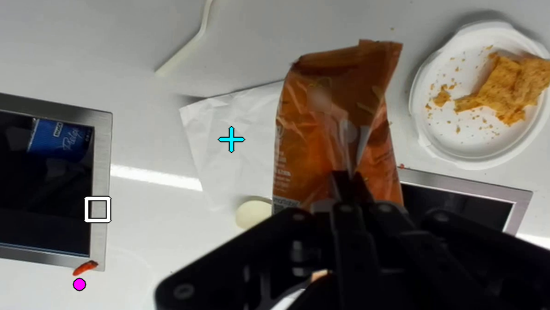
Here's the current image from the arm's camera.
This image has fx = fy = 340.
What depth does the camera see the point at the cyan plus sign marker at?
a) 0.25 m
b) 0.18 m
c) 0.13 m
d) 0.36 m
d

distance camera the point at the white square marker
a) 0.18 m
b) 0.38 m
b

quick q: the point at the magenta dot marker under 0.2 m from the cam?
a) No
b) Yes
a

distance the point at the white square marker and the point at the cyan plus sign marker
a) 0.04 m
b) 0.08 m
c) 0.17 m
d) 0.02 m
c

